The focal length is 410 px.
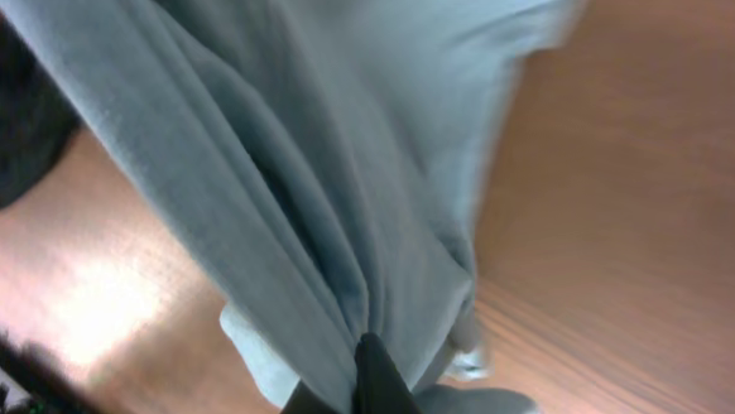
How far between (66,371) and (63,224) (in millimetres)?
176

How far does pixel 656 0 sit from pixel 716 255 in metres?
0.198

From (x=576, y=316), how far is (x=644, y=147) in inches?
5.57

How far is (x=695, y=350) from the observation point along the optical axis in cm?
31.0

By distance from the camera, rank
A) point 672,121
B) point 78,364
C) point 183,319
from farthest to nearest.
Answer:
point 78,364
point 183,319
point 672,121

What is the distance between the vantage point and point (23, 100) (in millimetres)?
452

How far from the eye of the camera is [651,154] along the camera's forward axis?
0.321 meters

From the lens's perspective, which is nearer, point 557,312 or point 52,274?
point 557,312

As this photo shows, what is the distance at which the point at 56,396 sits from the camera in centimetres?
46.3

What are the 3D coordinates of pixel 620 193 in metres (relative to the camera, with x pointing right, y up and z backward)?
(0.197, 0.010, -0.325)

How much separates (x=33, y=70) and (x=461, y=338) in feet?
1.801

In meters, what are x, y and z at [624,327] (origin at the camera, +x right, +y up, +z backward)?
(0.197, -0.093, -0.322)

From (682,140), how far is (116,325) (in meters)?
0.570

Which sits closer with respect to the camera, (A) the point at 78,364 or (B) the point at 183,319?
(B) the point at 183,319

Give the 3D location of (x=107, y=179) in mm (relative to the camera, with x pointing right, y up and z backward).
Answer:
(-301, 31, -459)

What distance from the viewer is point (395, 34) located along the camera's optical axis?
34.3 centimetres

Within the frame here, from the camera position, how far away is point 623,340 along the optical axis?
32.2 centimetres

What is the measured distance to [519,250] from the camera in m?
0.343

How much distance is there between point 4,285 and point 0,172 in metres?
0.146

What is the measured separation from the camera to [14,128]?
46.1 centimetres

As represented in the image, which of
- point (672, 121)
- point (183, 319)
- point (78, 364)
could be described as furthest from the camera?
point (78, 364)

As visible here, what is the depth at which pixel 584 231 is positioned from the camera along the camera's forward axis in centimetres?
33.1

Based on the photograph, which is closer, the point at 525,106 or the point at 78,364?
the point at 525,106
